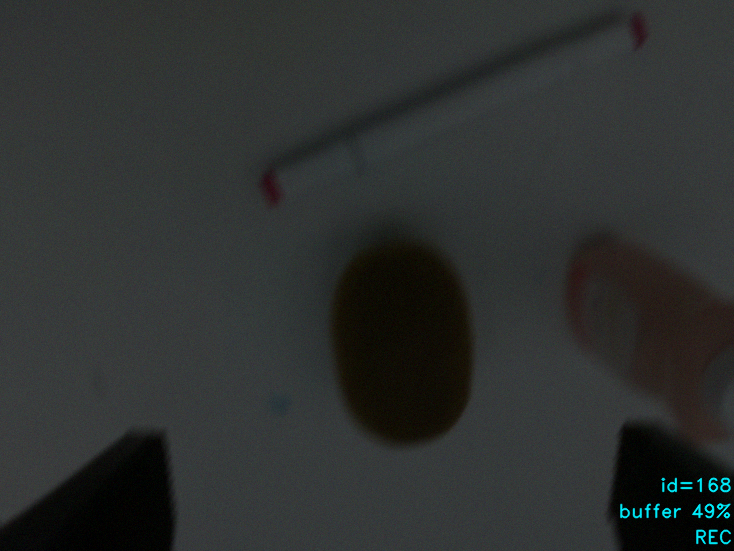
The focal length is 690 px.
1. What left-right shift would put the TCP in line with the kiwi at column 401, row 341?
right 0.8 centimeters
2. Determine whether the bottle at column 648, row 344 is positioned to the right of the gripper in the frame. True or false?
true
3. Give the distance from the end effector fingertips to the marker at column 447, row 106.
16.4 centimeters
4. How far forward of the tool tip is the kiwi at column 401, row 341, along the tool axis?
11.7 centimeters
